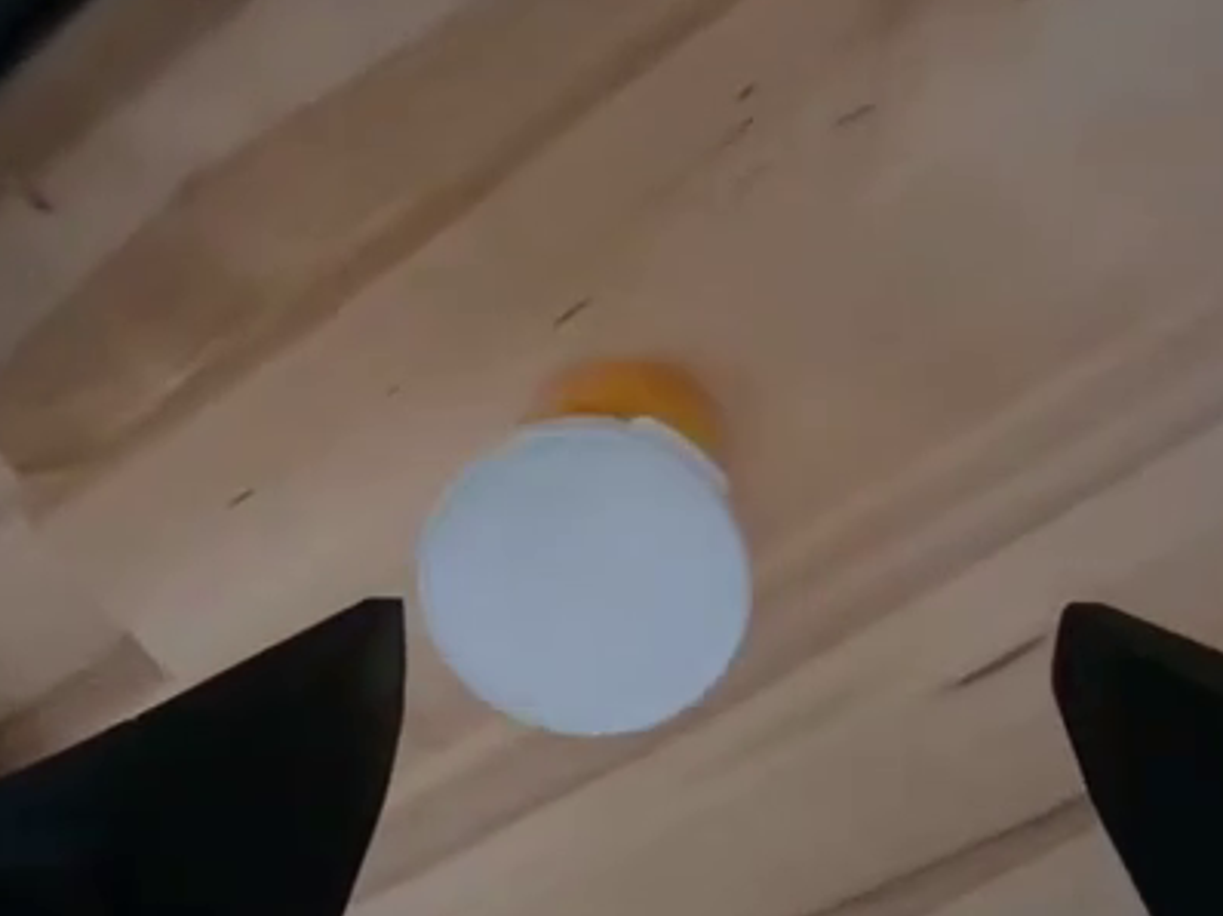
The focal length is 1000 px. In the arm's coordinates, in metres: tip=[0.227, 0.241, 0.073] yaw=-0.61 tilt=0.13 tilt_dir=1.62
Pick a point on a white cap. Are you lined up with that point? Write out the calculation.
White cap: at (585, 573)
Spot straight below the gripper: (752, 590)
Gap right in the image: about -0.021 m
Gap up in the image: about 0.002 m
Image right, in the arm's axes = (cos(yaw), sin(yaw)) = (cos(-0.61), sin(-0.61)) = (0.820, -0.573)
Image up, in the arm's axes = (-sin(yaw), cos(yaw)) = (0.573, 0.820)
Move = gap right * image right + gap up * image up = -0.021 * (0.820, -0.573) + 0.002 * (0.573, 0.820) = (-0.016, 0.014) m
Target = tip + move = (0.227, 0.241) + (-0.016, 0.014) = (0.211, 0.255) m
Length of the move = sqrt((-0.016)^2 + 0.014^2) = 0.021 m
Lined up (within 0.02 m)? 0.021 >= 0.02, so no
